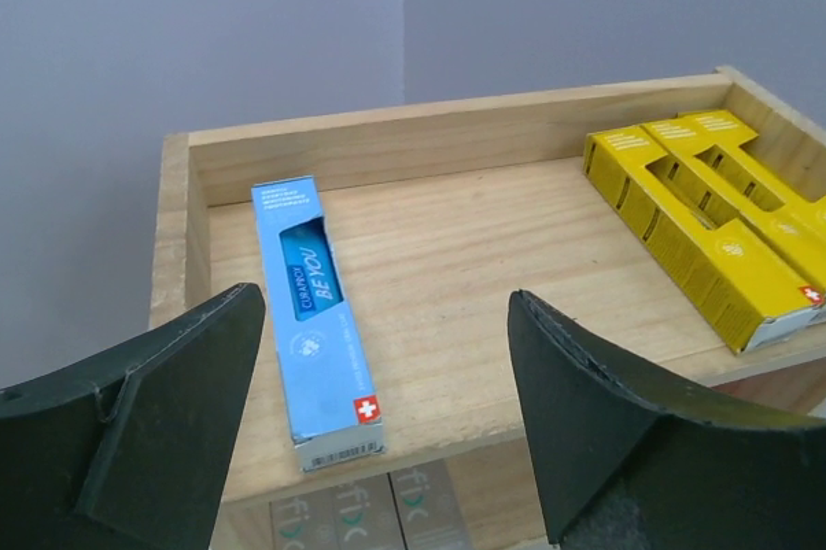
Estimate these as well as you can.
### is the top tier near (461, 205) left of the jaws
no

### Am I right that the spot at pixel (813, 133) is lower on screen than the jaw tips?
no

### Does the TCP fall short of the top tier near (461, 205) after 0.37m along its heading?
no

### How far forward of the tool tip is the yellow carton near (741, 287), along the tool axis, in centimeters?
7.0cm

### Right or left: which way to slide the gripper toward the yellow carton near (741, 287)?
right

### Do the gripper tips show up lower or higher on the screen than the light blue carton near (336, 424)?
higher

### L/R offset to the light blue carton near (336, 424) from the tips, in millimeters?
left 20mm

